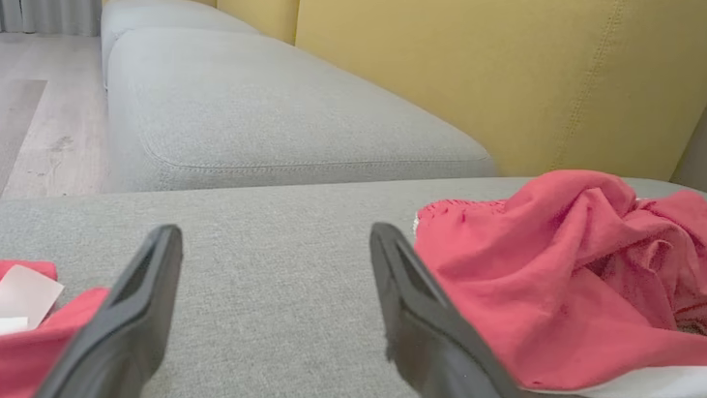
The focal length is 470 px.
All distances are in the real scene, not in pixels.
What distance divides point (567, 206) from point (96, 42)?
317.7 centimetres

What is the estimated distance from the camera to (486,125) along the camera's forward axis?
86.6cm

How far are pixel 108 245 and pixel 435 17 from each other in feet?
2.820

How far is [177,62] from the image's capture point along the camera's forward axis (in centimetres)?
92.2

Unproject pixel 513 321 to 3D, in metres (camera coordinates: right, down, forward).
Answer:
(0.080, 0.062, 0.254)

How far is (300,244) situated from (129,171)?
0.385 metres

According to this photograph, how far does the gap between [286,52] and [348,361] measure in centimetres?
113.8

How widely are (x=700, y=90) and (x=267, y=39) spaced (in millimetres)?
1063

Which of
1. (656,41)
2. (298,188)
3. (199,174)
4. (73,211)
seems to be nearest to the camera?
(73,211)

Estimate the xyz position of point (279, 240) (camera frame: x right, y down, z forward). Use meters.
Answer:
(-0.052, 0.029, 0.330)

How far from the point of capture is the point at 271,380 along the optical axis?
214mm

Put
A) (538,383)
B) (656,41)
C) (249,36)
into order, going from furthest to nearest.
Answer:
(249,36)
(656,41)
(538,383)

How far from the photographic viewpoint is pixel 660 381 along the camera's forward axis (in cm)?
25.4

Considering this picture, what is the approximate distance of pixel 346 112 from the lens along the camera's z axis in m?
0.748

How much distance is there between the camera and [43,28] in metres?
2.942

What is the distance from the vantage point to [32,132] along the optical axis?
1.372 meters

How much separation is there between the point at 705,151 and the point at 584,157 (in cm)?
27.6

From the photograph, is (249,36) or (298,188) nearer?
(298,188)

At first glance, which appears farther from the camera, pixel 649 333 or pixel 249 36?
pixel 249 36

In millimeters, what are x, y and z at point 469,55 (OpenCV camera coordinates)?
(207, -260, 900)

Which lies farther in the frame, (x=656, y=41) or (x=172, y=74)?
(x=172, y=74)

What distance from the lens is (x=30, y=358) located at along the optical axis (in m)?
0.148

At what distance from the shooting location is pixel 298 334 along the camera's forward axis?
0.245 metres
